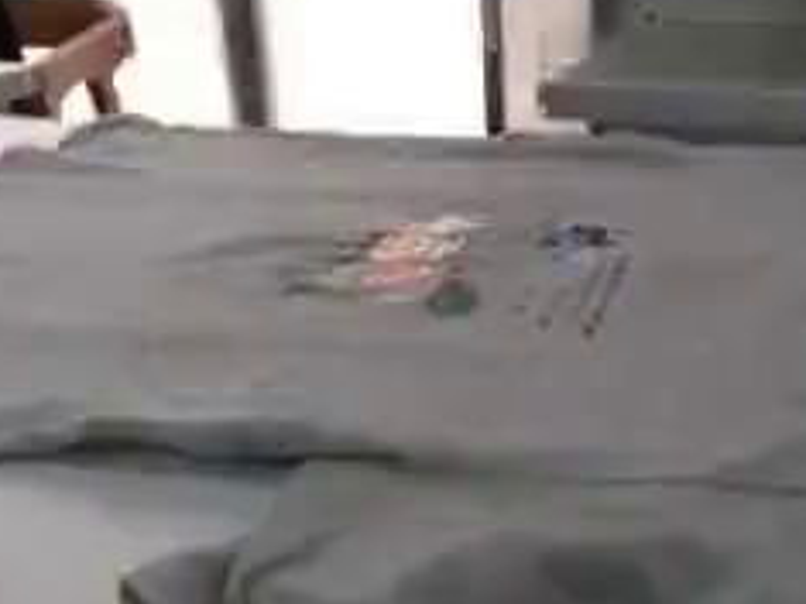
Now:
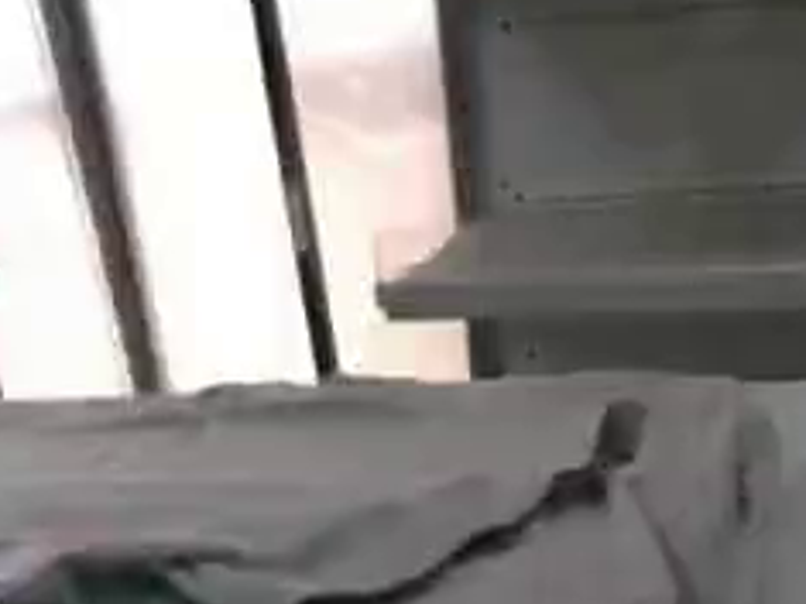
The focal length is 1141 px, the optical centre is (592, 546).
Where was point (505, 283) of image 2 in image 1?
[652, 91]
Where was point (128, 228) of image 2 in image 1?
[255, 14]
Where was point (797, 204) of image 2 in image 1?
out of view
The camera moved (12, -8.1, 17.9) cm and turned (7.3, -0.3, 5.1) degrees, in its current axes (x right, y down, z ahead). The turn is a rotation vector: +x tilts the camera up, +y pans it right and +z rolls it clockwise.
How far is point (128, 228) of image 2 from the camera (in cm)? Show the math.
Same point in image 1: (255, 14)
Lens distortion: small
Without the rotation = (255, 14) rotated by (-7.3, 0.3, -5.1) degrees = (240, 212)
Parallax in x = 240 - 128 = 112 px
Pixels from centre = 240 - 592 = -352 px
Depth = (focal length · move right - pixels from centre · move ahead) / parallax = (1141 · 12 - (-352) · 17.9) / 112 = (13692 - (-6300.8)) / 112 = 19992.8 / 112 = 178.5 cm
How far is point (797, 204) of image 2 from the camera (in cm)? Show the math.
Same point in image 1: out of view, so can't triangulate
Estimated depth ≈ 123.8 cm
